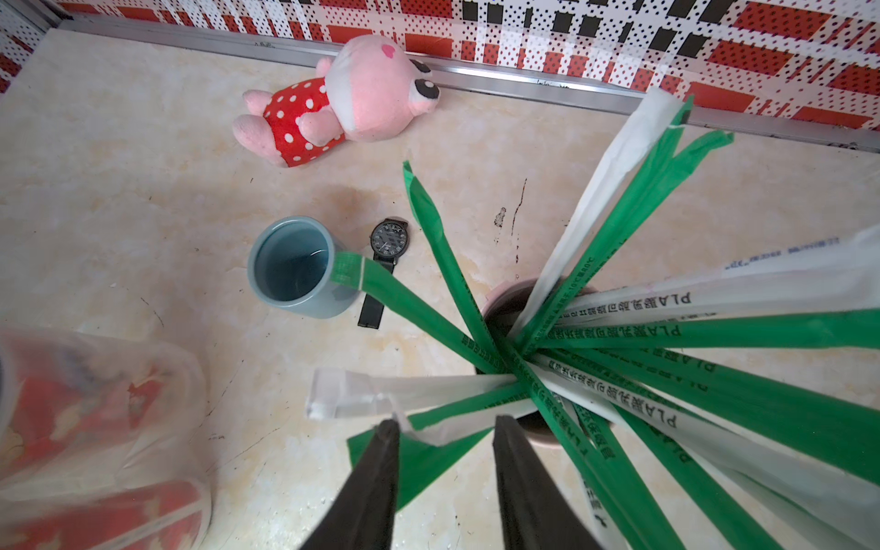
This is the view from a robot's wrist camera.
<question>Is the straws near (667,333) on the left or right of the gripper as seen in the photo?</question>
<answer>My answer: right.</answer>
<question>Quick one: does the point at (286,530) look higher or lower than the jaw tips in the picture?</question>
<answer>In the picture, the point at (286,530) appears lower than the jaw tips.</answer>
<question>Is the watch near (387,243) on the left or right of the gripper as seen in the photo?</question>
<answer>My answer: left.</answer>
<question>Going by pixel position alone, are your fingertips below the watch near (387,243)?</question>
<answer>Yes.</answer>
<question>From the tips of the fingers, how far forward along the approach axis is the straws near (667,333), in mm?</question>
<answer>Close to 56 mm.</answer>
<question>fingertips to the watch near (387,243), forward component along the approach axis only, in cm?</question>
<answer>24.2 cm in the pointing direction.</answer>
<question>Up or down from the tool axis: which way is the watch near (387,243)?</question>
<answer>The gripper should go down.</answer>
